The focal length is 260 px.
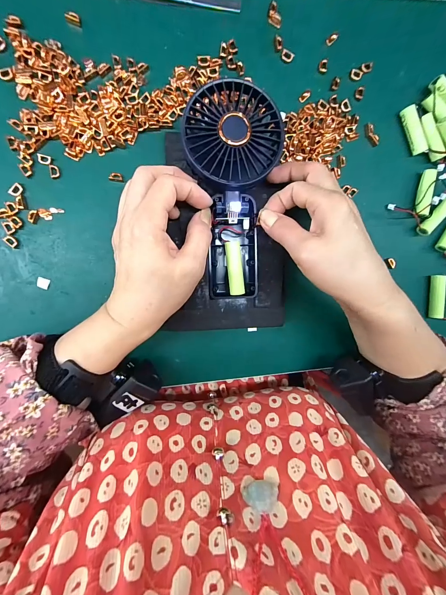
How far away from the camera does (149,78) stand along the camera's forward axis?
0.245 metres

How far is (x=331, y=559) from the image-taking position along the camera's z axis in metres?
0.168

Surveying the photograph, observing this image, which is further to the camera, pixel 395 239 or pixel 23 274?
pixel 395 239

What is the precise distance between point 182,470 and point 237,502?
0.046 meters

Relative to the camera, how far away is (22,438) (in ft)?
0.622

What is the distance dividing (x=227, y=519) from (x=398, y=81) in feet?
1.471

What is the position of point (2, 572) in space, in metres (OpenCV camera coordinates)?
(-0.141, 0.175, 0.168)

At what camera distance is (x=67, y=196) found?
24.5 cm

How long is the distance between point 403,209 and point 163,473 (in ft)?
1.155

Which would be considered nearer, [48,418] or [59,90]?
[48,418]

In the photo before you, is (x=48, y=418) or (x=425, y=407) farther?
(x=425, y=407)

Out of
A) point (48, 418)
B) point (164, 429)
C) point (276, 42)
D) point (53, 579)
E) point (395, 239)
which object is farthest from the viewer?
point (395, 239)

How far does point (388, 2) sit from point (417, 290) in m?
0.318

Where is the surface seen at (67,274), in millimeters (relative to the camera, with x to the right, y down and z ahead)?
(-154, -24, 252)

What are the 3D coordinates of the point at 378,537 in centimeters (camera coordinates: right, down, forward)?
(9.9, 15.4, 17.6)

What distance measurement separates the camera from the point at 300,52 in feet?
0.885

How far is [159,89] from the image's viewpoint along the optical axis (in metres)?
0.246

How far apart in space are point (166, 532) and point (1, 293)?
0.248 m

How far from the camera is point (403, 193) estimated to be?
0.981 ft

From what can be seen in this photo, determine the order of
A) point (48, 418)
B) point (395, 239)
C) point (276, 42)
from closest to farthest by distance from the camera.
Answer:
point (48, 418) → point (276, 42) → point (395, 239)

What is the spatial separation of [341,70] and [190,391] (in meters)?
0.394

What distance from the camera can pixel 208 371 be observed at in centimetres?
28.9

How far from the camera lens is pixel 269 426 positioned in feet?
0.787
